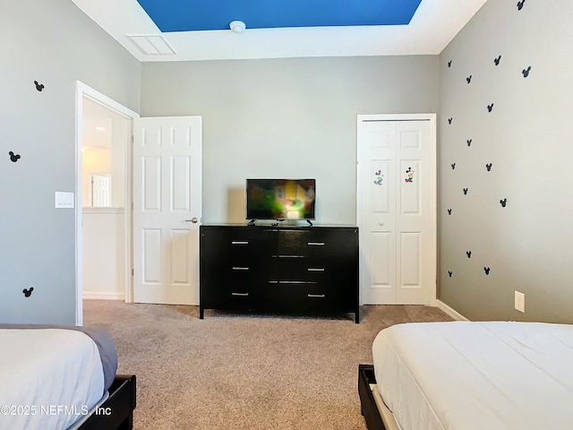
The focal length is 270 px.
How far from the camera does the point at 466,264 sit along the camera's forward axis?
2.45 m

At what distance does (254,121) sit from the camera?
3025 millimetres

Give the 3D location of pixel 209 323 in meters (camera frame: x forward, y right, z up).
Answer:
(2.51, -0.72, -1.01)

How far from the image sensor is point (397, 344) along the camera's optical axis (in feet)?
3.23

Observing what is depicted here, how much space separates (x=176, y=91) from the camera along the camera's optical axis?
3080 mm

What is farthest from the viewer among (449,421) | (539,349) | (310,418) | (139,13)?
(139,13)

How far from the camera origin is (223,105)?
3.04 meters

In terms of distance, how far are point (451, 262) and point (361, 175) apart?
1261 millimetres

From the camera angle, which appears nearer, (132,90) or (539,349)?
(539,349)

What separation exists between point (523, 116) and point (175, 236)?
315cm

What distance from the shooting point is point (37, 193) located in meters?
1.87

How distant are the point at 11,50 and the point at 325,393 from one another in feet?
9.30

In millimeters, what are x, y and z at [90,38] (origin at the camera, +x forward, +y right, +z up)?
(2352, -1697, 1526)

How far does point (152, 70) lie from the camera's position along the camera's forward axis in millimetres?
3084

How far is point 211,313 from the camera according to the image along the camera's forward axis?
8.95 ft

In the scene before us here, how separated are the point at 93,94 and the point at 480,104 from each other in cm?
330

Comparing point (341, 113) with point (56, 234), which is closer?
point (56, 234)

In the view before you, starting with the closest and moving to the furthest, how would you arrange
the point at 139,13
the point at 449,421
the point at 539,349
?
the point at 449,421 → the point at 539,349 → the point at 139,13

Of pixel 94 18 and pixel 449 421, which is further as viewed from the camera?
pixel 94 18

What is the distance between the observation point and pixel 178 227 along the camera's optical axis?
2.97 m

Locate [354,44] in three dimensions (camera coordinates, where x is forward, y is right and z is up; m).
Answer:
(2.75, 0.69, 1.73)

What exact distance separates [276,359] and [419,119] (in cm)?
276

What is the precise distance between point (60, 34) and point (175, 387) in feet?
8.67
